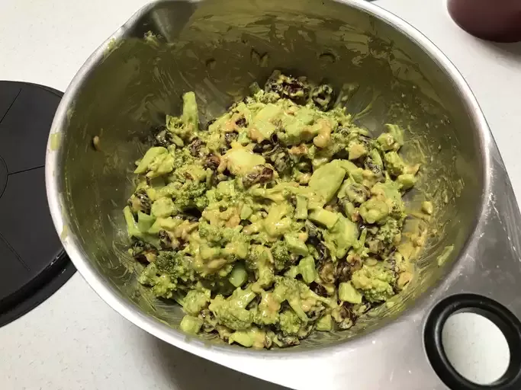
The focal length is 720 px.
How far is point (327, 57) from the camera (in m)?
0.466
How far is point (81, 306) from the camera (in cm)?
46.5
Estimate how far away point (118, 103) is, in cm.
44.5
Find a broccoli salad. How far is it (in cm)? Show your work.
Pixel: (272, 215)
Endpoints: (128, 231), (403, 203)
Size in the image = √((403 - 128)² + (231 - 203)²) = 276 px
Real size ≈ 16.5 cm
Depth = focal length × real size / size in the image = 720 × 16.5 / 276 = 43.0 cm
